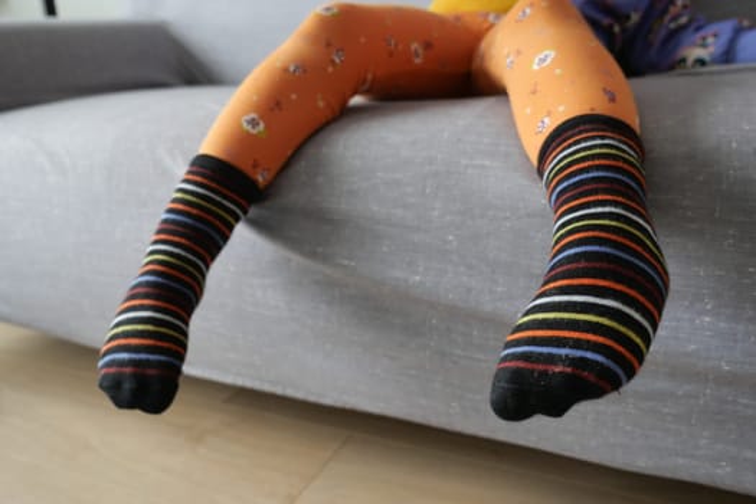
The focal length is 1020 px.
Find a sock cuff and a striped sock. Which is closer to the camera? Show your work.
Sock cuff: pixel (588, 131), depth ≈ 78.1 cm
Striped sock: pixel (586, 277), depth ≈ 70.2 cm
Compare the depths: 70.2 < 78.1
Closer: striped sock
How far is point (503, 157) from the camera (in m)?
0.841
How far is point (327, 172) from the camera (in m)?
0.901
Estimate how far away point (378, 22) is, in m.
1.028
